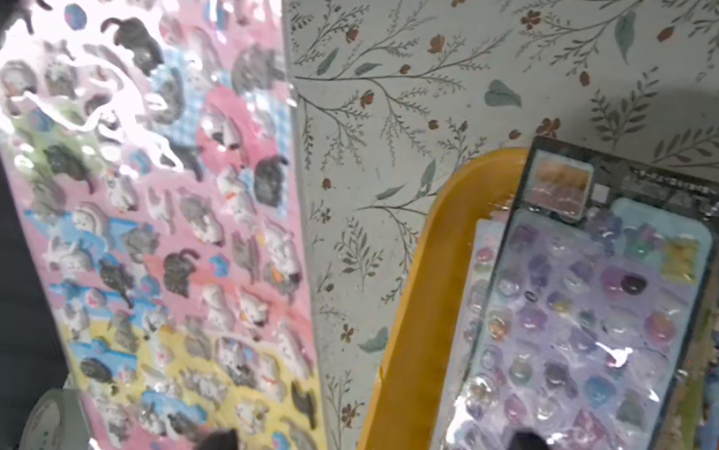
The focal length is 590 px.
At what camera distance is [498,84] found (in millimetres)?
401

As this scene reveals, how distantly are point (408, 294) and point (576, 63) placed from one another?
0.17m

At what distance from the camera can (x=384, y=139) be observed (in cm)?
46.5

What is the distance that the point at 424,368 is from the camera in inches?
13.27

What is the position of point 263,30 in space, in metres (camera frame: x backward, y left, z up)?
(-0.106, 0.018, 0.034)

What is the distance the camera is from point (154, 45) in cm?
11.9

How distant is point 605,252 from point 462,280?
0.10 metres

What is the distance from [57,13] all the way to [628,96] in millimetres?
305

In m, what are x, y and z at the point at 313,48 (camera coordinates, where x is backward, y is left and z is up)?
(-0.562, 0.045, 0.162)

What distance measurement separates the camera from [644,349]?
0.800 ft

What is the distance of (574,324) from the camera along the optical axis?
271mm

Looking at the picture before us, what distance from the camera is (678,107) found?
1.024ft

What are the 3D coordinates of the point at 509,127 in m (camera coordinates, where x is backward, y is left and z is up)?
(-0.385, -0.099, 0.062)

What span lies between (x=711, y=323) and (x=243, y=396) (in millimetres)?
197

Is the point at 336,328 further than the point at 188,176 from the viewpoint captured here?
Yes

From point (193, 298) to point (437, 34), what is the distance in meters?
0.35

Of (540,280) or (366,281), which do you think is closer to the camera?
(540,280)

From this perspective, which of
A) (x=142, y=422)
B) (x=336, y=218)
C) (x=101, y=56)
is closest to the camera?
(x=101, y=56)

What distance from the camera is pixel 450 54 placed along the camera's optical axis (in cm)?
43.7

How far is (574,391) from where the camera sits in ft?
0.88

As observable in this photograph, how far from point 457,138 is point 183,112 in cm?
31.1

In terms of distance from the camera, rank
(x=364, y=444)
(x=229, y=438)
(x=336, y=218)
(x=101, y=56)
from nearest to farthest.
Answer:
(x=229, y=438), (x=101, y=56), (x=364, y=444), (x=336, y=218)
